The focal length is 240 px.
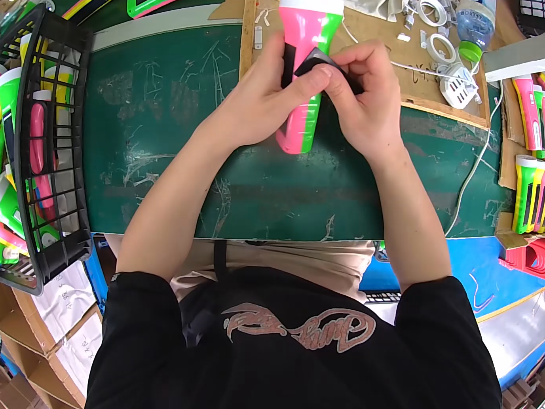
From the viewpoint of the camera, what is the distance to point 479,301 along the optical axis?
4.009 feet

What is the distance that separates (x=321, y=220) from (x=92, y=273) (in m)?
0.624

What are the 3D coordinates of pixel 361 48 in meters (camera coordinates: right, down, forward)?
(0.071, -0.127, 0.158)

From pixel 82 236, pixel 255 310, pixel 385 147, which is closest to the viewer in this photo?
pixel 385 147

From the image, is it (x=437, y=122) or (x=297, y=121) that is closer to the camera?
(x=297, y=121)

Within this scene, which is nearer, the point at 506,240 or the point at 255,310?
the point at 255,310

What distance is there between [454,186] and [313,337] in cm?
32.2

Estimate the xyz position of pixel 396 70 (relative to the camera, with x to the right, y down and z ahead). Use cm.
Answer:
(17.3, -19.3, 27.5)

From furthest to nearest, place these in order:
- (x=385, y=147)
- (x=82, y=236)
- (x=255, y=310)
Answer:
1. (x=82, y=236)
2. (x=255, y=310)
3. (x=385, y=147)

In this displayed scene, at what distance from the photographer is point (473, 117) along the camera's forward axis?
0.269 m

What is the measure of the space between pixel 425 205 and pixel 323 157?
14.3 centimetres

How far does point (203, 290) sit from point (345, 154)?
0.333 meters

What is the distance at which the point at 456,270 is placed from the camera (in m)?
1.169

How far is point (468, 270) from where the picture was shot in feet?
3.809

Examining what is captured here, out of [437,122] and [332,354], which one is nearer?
[332,354]

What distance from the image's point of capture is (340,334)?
0.763 feet

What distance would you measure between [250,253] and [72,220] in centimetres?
32.4

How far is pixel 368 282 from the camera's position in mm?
525

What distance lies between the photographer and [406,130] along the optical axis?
30.0 cm

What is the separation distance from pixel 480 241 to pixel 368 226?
144.0 cm

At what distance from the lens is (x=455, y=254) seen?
1149 millimetres

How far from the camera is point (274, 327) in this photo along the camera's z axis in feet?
0.738

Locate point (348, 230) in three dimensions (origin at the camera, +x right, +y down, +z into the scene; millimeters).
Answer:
(106, 36, 327)
